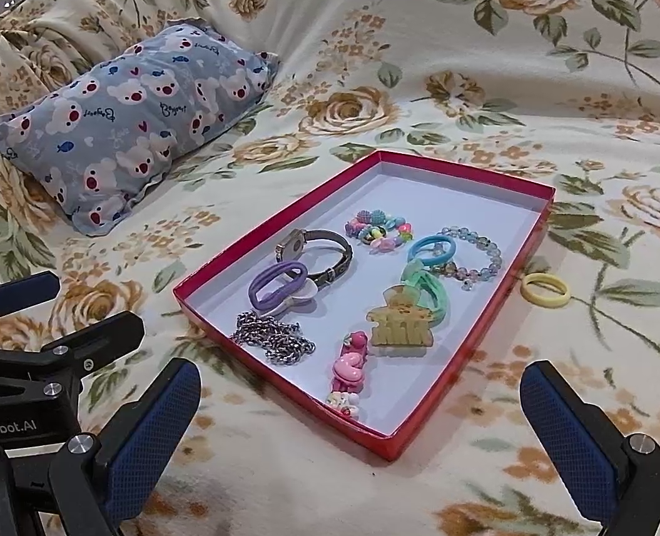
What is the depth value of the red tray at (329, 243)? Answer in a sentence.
The red tray at (329, 243) appears at a camera distance of 354 millimeters.
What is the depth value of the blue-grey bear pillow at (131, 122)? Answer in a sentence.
The blue-grey bear pillow at (131, 122) appears at a camera distance of 567 millimeters.
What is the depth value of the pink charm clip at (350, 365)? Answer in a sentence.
The pink charm clip at (350, 365) appears at a camera distance of 226 millimeters.
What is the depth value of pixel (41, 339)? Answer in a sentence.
Pixel (41, 339) appears at a camera distance of 375 millimeters.
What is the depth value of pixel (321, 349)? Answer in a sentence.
Pixel (321, 349) appears at a camera distance of 257 millimeters.
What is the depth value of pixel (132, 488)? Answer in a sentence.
Pixel (132, 488) appears at a camera distance of 68 millimeters.
